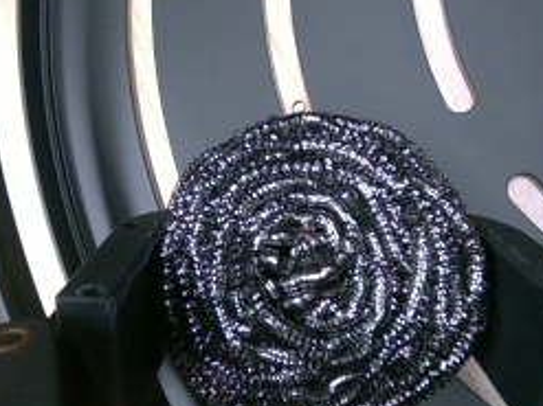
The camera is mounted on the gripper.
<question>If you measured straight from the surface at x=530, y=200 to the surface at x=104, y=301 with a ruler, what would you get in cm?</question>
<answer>10.4</answer>
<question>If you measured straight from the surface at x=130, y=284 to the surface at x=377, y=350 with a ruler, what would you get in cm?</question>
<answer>3.7</answer>
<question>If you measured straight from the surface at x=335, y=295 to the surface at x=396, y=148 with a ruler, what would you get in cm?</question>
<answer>2.5</answer>
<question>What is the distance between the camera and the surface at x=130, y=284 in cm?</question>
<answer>6.9</answer>
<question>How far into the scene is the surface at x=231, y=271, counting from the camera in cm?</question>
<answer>7.2</answer>
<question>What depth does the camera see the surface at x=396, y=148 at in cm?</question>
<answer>7.5</answer>
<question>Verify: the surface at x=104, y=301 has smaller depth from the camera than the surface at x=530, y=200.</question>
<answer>yep</answer>
